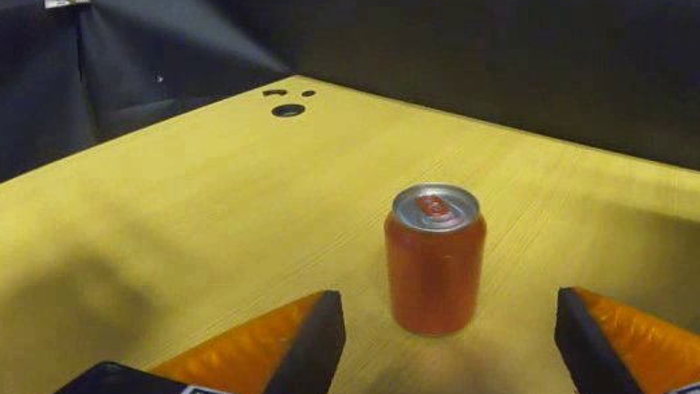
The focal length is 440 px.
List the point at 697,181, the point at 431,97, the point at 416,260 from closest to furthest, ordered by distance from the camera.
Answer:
1. the point at 416,260
2. the point at 697,181
3. the point at 431,97

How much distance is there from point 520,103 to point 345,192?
26.3cm

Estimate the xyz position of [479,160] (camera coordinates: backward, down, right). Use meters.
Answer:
(-0.518, -0.050, 0.160)

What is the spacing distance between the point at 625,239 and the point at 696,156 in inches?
7.54

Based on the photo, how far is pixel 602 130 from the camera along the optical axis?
18.29 inches

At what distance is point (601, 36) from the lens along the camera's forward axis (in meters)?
0.375

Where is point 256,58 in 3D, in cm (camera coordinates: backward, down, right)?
(-78.6, -29.3, -19.0)

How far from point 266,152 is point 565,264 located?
0.396m

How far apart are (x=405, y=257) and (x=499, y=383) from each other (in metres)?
0.118

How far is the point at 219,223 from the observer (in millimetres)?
426

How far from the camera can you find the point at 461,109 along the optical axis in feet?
1.956

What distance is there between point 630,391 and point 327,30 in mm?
663

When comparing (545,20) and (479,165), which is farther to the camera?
(479,165)

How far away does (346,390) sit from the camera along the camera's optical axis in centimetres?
26.1

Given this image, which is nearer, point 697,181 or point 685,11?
point 685,11

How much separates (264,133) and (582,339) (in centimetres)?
56.4

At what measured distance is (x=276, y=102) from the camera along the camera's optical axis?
724 millimetres

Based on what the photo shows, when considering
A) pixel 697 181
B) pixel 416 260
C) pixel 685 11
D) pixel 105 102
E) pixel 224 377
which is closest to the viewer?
pixel 224 377

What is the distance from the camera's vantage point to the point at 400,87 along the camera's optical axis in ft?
2.128

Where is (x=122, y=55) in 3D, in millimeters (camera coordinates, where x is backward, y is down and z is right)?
(-819, -315, -525)

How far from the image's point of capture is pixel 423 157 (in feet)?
1.758

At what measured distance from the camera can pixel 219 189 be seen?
0.481 meters

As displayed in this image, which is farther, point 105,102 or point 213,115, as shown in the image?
point 105,102
